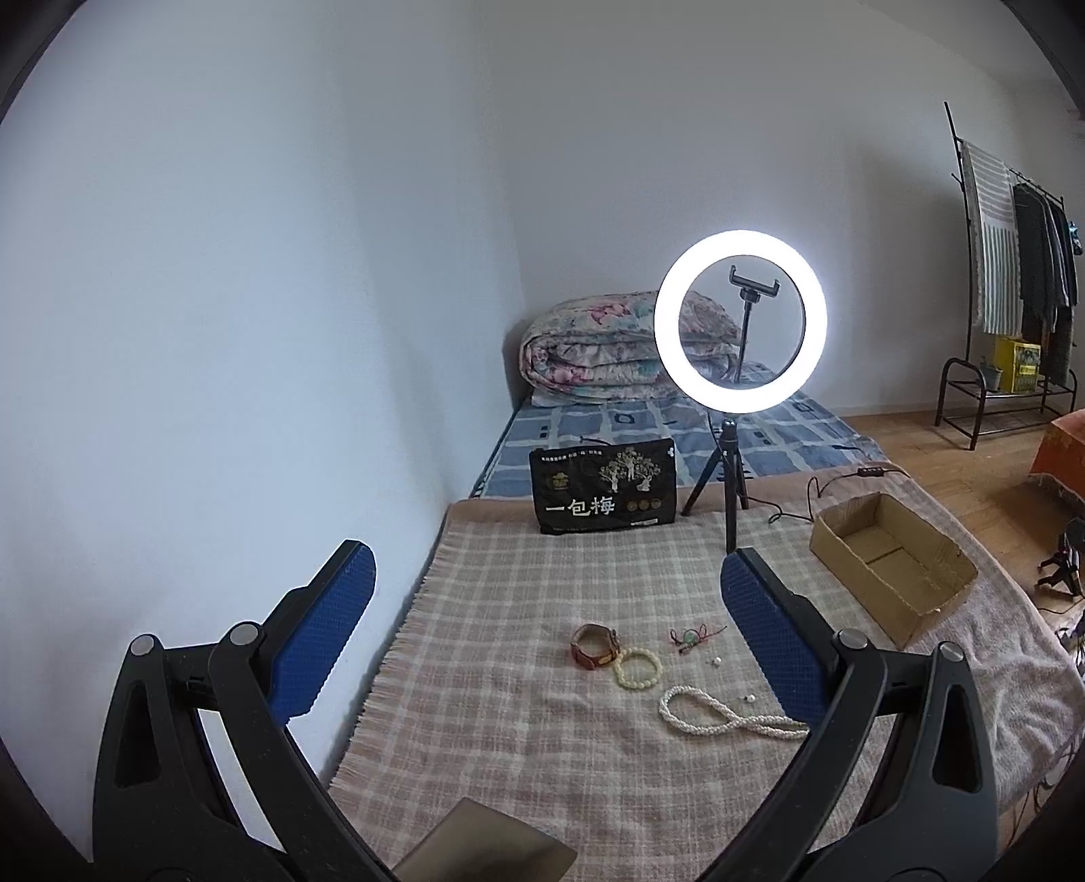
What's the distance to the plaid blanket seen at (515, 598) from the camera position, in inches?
21.5
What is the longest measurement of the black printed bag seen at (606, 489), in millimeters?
234
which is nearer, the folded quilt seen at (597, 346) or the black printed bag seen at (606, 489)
black printed bag
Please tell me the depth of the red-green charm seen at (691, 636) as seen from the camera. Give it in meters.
0.438
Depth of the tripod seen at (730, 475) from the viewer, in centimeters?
58.7
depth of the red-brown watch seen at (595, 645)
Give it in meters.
0.453
